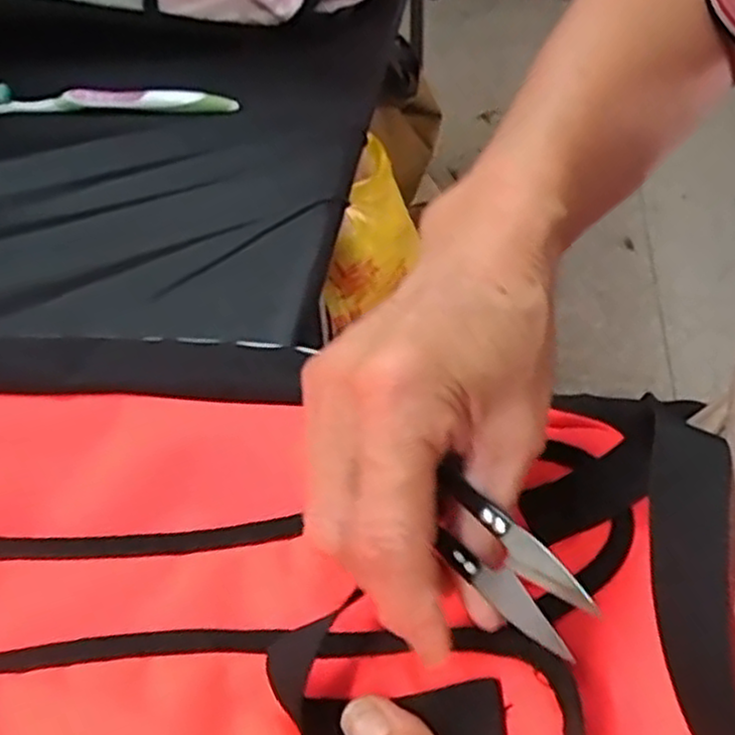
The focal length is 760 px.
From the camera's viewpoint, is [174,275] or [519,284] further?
[174,275]

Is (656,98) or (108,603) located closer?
(108,603)

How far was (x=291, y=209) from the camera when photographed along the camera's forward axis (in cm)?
45.7

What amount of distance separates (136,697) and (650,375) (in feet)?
4.468

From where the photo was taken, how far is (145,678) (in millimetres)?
242

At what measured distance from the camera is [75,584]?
267 millimetres

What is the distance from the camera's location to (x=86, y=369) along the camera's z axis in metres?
0.333

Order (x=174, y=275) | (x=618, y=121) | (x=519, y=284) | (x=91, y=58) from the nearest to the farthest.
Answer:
(x=519, y=284), (x=618, y=121), (x=174, y=275), (x=91, y=58)

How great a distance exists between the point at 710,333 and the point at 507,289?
4.782 ft

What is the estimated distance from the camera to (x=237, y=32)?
0.598 m

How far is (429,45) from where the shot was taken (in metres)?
1.921

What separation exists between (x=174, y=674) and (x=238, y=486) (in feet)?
0.273

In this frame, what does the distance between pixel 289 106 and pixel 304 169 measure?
9.6cm

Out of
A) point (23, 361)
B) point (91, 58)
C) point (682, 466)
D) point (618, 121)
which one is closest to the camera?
point (682, 466)

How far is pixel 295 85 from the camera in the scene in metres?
0.588

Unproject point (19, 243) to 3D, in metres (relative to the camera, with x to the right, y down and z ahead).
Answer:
(-0.195, -0.069, 0.445)

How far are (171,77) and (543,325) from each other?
42.6cm

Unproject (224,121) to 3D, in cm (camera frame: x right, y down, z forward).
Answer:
(-9.8, -17.0, 54.3)

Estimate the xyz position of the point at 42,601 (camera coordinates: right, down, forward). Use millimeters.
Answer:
(-109, 79, 260)

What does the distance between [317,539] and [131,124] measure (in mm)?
416

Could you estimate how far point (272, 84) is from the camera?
579 millimetres

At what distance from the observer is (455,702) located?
0.786 ft

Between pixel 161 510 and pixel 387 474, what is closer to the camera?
pixel 387 474
